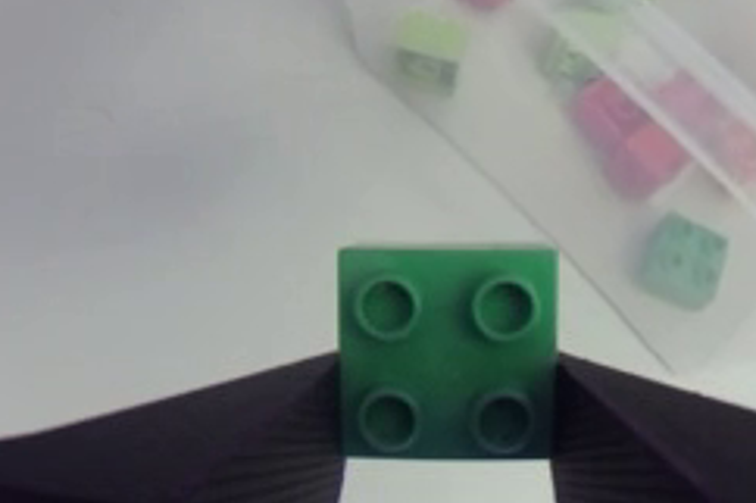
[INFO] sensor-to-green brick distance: 4 in.
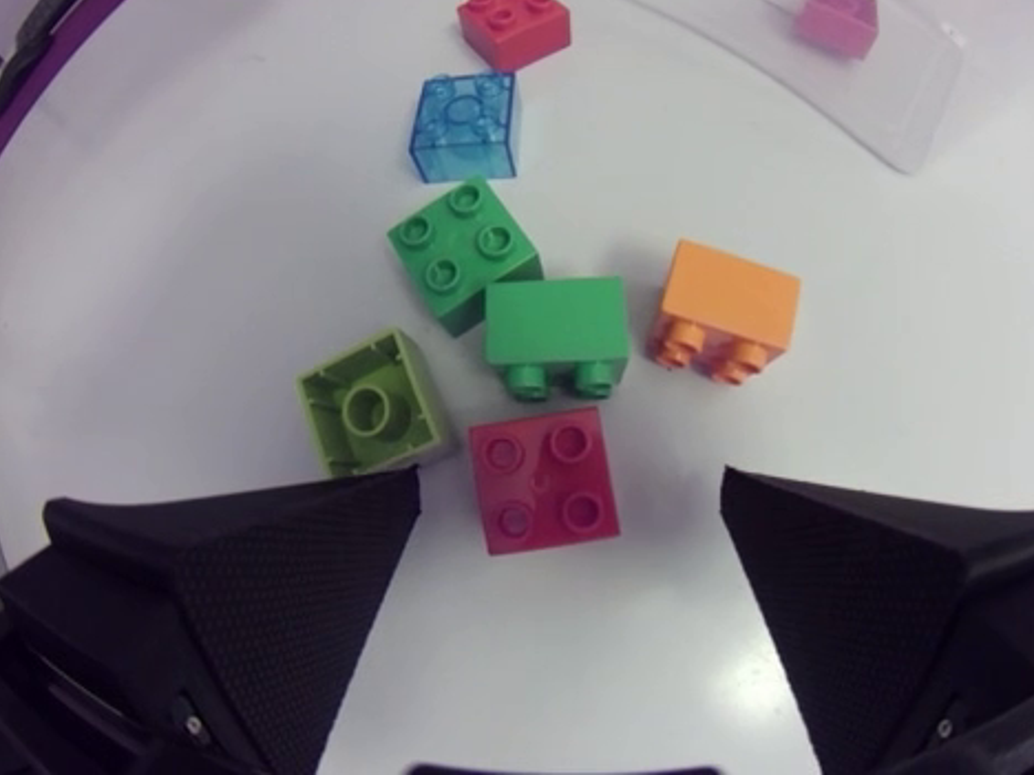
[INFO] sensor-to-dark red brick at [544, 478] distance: 4 in.
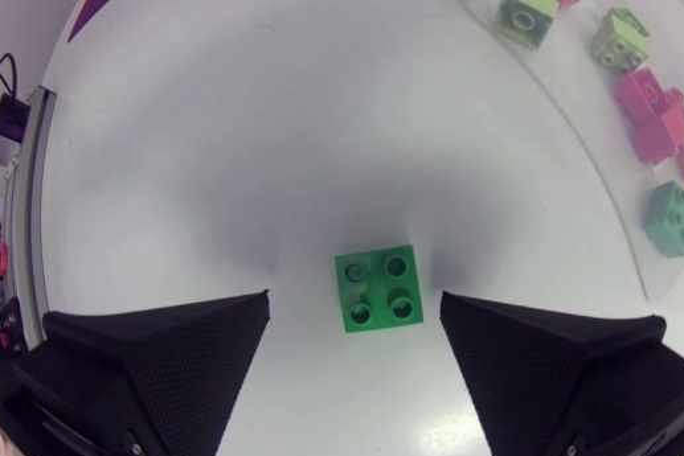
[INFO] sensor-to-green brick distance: 5 in.
